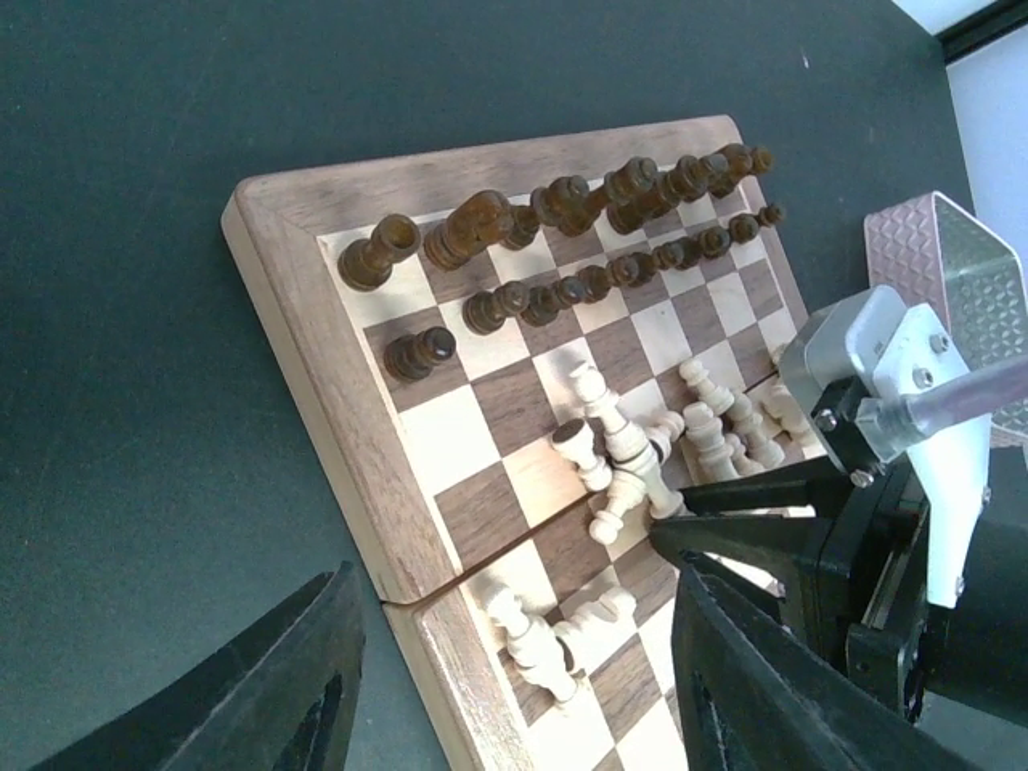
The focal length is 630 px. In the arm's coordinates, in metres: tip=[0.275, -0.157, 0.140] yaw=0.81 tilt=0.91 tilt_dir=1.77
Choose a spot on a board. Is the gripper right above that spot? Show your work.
Board: pixel (444, 469)
Where the gripper would land: (276, 578)
Error right in the image ~ 0.045 m
Error up in the image ~ 0.036 m
Image right, in the arm's axes = (cos(yaw), sin(yaw)) = (cos(0.81), sin(0.81)) = (0.689, 0.724)
Image up, in the arm's axes = (-sin(yaw), cos(yaw)) = (-0.724, 0.689)
Move = error right * image right + error up * image up = 0.045 * (0.689, 0.724) + 0.036 * (-0.724, 0.689) = (0.005, 0.057) m
Goal = tip + move = (0.275, -0.157) + (0.005, 0.057) = (0.280, -0.100) m
Length of the move = sqrt(0.005**2 + 0.057**2) = 0.057 m
Lined up (within 0.02 m)? 0.057 >= 0.02, so no
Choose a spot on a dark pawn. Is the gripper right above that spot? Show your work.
Dark pawn: pixel (487, 309)
Where the gripper would land: (276, 578)
Error right in the image ~ 0.052 m
Error up in the image ~ 0.092 m
Image right, in the arm's axes = (cos(yaw), sin(yaw)) = (cos(0.81), sin(0.81)) = (0.689, 0.724)
Image up, in the arm's axes = (-sin(yaw), cos(yaw)) = (-0.724, 0.689)
Move = error right * image right + error up * image up = 0.052 * (0.689, 0.724) + 0.092 * (-0.724, 0.689) = (-0.031, 0.101) m
Goal = tip + move = (0.275, -0.157) + (-0.031, 0.101) = (0.244, -0.056) m
Length of the move = sqrt((-0.031)**2 + 0.101**2) = 0.106 m
Lined up (within 0.02 m)? 0.106 >= 0.02, so no
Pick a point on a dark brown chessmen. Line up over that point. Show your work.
Dark brown chessmen: pixel (370, 257)
Where the gripper would land: (276, 578)
Error right in the image ~ 0.007 m
Error up in the image ~ 0.096 m
Image right, in the arm's axes = (cos(yaw), sin(yaw)) = (cos(0.81), sin(0.81)) = (0.689, 0.724)
Image up, in the arm's axes = (-sin(yaw), cos(yaw)) = (-0.724, 0.689)
Move = error right * image right + error up * image up = 0.007 * (0.689, 0.724) + 0.096 * (-0.724, 0.689) = (-0.065, 0.071) m
Goal = tip + move = (0.275, -0.157) + (-0.065, 0.071) = (0.210, -0.086) m
Length of the move = sqrt((-0.065)**2 + 0.071**2) = 0.096 m
Lined up already (within 0.02 m)? 0.096 >= 0.02, so no
